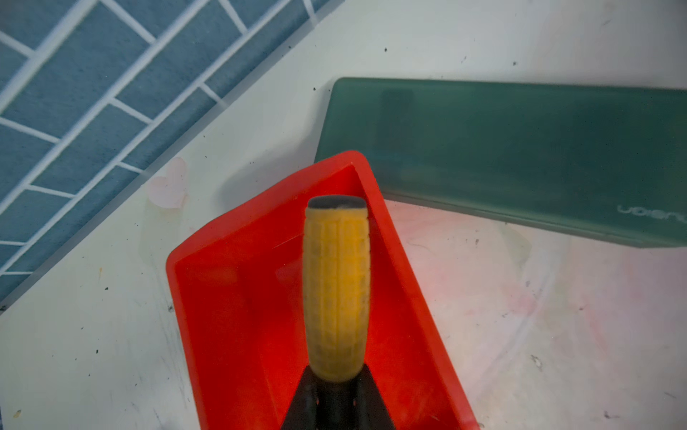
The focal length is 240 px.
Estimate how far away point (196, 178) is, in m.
0.24
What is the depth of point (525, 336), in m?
0.14
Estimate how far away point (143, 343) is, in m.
0.23
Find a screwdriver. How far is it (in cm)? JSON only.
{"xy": [336, 290], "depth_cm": 6.7}
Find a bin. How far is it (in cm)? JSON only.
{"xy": [230, 316], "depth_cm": 16.5}
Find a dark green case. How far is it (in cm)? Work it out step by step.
Pixel: (502, 156)
Edges: (500, 220), (505, 83)
Size in the image = sqrt((505 - 500)^2 + (220 - 83)^2) = 137 px
True size: about 7.9 cm
Depth = focal length * true size / size in the image = 240 * 7.9 / 137 = 13.8 cm
